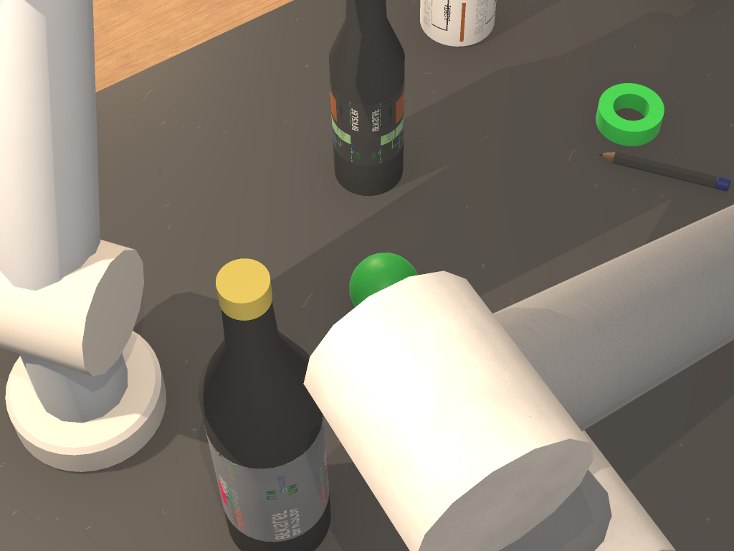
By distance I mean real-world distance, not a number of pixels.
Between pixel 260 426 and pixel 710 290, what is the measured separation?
274mm

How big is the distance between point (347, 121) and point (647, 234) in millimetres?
271

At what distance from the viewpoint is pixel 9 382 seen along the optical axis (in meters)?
1.009

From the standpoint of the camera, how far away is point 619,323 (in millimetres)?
697

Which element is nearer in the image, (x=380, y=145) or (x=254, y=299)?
(x=254, y=299)

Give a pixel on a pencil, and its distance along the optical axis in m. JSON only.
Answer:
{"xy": [668, 170], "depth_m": 1.150}

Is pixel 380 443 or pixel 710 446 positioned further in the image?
pixel 710 446

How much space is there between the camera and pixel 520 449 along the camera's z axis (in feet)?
1.905

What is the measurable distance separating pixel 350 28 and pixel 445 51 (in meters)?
0.250

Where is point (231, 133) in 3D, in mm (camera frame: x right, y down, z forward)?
(-121, -127, 1194)

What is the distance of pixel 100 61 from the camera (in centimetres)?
234.6

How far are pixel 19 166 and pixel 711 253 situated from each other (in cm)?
41.5

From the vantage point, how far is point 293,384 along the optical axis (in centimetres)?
79.8

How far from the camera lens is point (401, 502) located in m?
0.599

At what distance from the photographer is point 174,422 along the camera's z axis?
3.365 ft

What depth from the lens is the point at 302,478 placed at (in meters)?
0.865

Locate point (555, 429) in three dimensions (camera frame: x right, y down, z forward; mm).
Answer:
(84, 68, 595)

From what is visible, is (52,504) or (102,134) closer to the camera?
(52,504)
